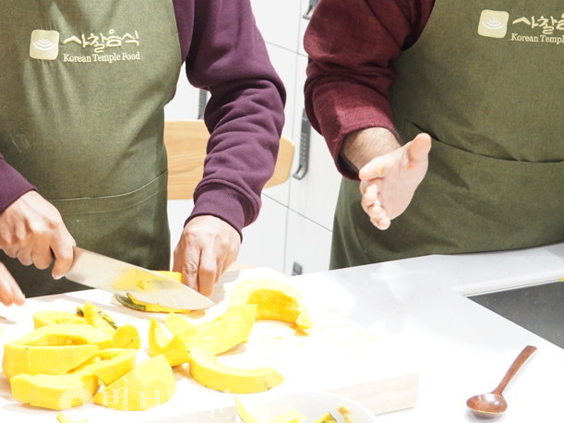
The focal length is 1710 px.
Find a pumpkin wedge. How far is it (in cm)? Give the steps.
Position in the image: (54, 348)
Edges: (3, 360), (112, 335)
Size in pixels = √((112 − 3)² + (360 − 335)²) = 112 px
Physical size ≈ 12.0 cm
Depth = focal length × physical size / size in pixels = 1710 × 12.0 / 112 = 183.2 cm
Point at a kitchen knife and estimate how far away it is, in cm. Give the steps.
Position in the image: (133, 281)
Edges: (73, 262), (210, 305)
Size in pixels = √((210 − 73)² + (305 − 262)²) = 144 px
Physical size ≈ 17.0 cm
Depth = focal length × physical size / size in pixels = 1710 × 17.0 / 144 = 201.9 cm
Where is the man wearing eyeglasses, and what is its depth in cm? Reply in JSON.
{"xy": [65, 38], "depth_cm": 215.3}
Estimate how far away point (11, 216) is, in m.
2.03
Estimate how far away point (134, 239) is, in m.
2.25
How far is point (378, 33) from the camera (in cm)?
226.5
